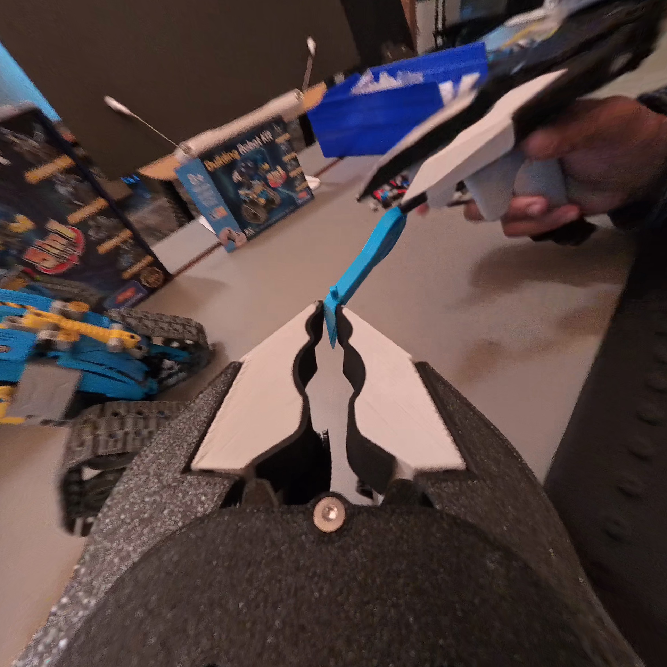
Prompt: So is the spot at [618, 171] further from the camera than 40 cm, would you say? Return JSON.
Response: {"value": false}

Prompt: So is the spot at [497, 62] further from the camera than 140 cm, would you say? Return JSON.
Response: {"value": false}

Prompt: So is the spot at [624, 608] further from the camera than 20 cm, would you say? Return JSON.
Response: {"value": false}

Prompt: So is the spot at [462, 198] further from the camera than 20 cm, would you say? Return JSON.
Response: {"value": true}

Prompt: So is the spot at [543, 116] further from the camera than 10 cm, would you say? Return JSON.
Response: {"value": true}

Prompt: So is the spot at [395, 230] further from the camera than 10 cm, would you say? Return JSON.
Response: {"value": true}

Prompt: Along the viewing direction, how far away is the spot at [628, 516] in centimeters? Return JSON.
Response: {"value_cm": 12.6}

